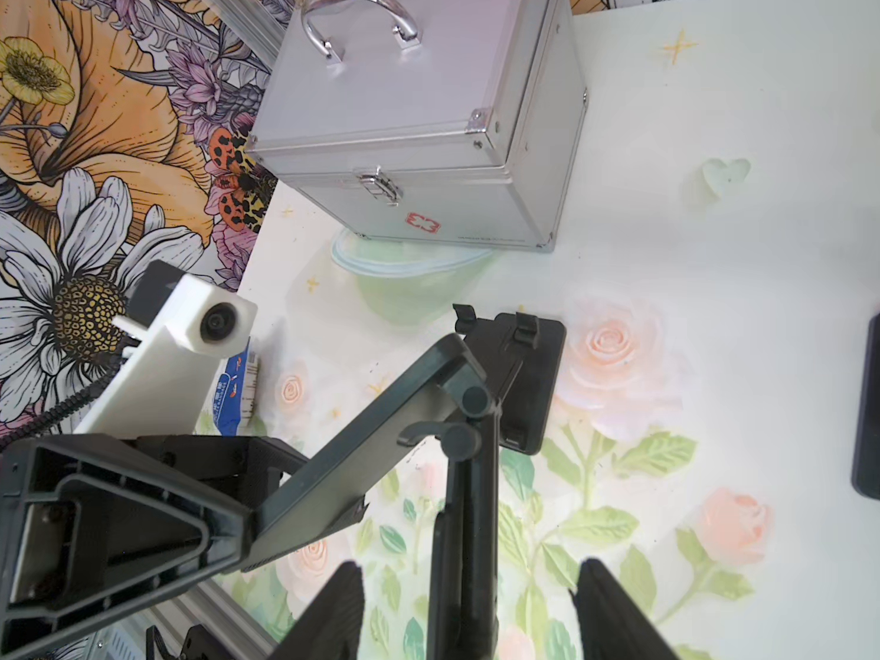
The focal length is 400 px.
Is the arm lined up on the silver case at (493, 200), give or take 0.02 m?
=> No.
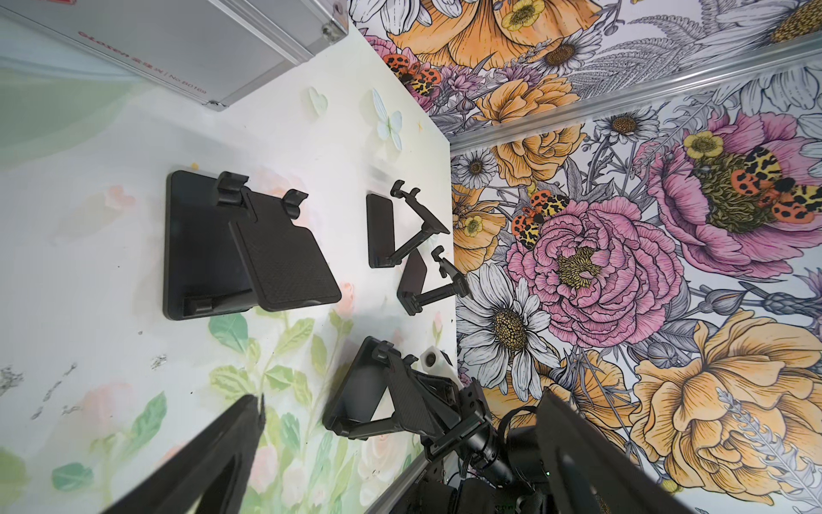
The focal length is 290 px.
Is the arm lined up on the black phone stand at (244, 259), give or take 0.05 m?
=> No.
